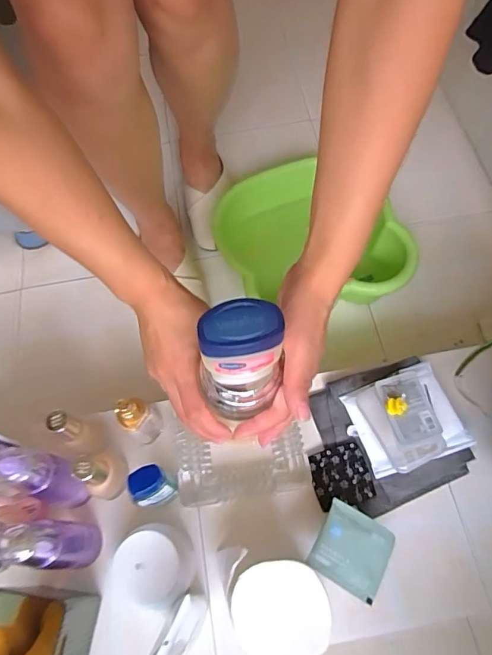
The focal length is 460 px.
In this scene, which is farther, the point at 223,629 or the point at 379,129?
the point at 223,629

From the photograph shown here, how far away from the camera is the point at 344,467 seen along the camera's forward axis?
530mm

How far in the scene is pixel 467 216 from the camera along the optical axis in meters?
0.803

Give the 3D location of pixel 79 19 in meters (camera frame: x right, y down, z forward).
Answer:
(-0.128, -0.236, 0.354)

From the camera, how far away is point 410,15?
259mm

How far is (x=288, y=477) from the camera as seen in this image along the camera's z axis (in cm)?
52.0

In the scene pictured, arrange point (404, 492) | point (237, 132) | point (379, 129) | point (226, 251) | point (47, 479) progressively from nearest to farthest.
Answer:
point (379, 129) → point (47, 479) → point (404, 492) → point (226, 251) → point (237, 132)

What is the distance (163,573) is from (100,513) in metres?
0.118

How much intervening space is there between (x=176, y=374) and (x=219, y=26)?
0.376 meters

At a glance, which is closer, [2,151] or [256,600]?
[2,151]

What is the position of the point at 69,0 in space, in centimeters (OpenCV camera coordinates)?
(-13.1, -24.4, 34.5)

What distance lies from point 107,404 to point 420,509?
0.436m

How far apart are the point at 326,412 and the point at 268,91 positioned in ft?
2.370

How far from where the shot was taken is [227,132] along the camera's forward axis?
0.949 m

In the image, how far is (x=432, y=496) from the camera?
1.730 feet

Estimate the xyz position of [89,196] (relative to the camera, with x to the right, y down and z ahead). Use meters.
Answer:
(-0.115, -0.097, 0.339)

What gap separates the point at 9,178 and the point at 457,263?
2.277 ft

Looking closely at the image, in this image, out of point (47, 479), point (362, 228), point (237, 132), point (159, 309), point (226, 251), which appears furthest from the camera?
point (237, 132)

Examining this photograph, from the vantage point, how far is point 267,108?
95.2 centimetres

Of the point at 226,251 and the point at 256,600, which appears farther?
the point at 226,251

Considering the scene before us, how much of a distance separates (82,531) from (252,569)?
0.204 metres

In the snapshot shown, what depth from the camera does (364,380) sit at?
0.565 m

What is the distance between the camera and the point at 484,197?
0.809 m
